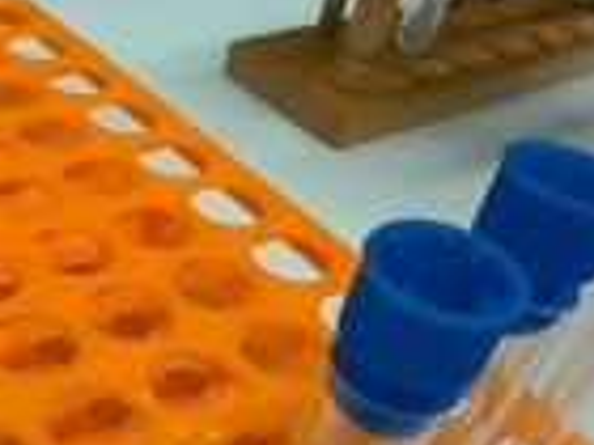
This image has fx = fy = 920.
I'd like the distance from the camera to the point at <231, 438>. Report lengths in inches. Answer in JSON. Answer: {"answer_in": 6.5}
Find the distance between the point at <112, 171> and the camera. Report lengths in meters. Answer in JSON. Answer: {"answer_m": 0.230}
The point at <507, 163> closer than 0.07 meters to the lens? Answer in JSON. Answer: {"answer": false}
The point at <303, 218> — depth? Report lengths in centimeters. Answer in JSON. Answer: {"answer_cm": 22.9}
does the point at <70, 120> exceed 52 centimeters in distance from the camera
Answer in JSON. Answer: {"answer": false}
